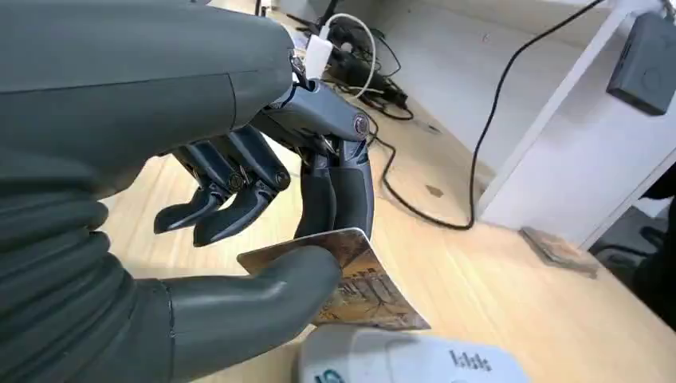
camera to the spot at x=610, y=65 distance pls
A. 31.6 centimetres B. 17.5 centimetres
A.
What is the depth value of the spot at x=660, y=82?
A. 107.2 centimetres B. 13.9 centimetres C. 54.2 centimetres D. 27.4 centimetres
D.
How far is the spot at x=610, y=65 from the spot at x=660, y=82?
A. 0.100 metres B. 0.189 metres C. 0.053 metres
C.
